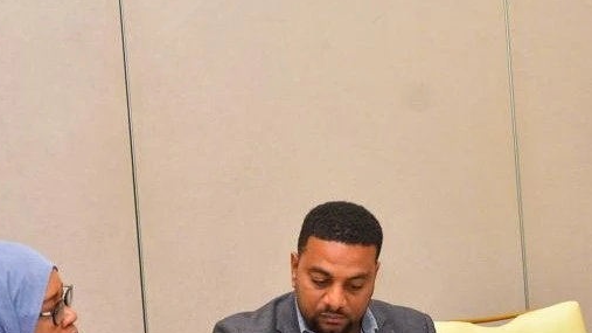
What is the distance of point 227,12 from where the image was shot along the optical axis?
4.07m

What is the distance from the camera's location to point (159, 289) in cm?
398

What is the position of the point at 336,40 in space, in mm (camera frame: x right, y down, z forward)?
(140, -429, 4212)

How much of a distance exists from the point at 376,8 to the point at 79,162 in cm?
115

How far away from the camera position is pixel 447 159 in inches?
172

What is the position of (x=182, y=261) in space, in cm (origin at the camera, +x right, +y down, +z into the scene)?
(-36, 30, 401)

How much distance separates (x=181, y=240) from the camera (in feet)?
13.2

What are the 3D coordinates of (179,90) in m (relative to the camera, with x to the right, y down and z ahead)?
(-0.37, -0.24, 4.01)

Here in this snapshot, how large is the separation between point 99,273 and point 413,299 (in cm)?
110

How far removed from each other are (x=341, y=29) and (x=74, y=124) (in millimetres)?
962

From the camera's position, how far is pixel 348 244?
274 centimetres

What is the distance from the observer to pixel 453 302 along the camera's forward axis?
4351 millimetres

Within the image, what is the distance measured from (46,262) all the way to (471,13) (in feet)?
7.74

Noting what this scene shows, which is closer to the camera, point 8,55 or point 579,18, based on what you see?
point 8,55

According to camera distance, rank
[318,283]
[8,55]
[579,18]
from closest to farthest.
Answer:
[318,283], [8,55], [579,18]

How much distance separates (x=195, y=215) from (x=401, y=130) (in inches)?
31.1

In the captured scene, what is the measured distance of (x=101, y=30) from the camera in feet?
12.9

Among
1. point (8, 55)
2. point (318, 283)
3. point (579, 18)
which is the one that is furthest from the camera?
point (579, 18)

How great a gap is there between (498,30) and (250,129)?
1019 mm

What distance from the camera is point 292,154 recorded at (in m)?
4.14

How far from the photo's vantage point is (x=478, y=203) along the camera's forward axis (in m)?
4.39
